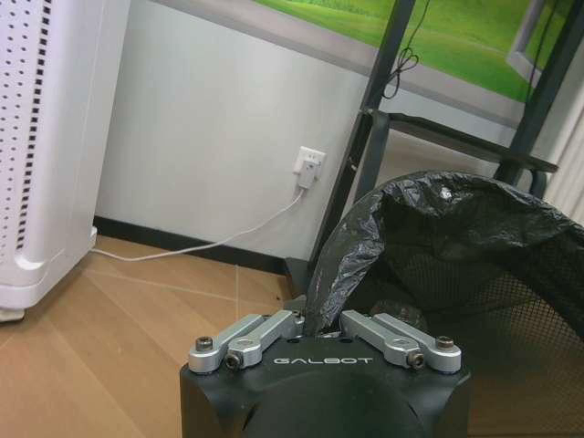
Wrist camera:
shallower of the black plastic liner at (401, 220) and the white wall socket at (311, 165): The black plastic liner
shallower of the spot at (140, 140) and the spot at (465, 257): The spot at (465, 257)
shallower of the spot at (258, 131) and the spot at (408, 234): The spot at (408, 234)
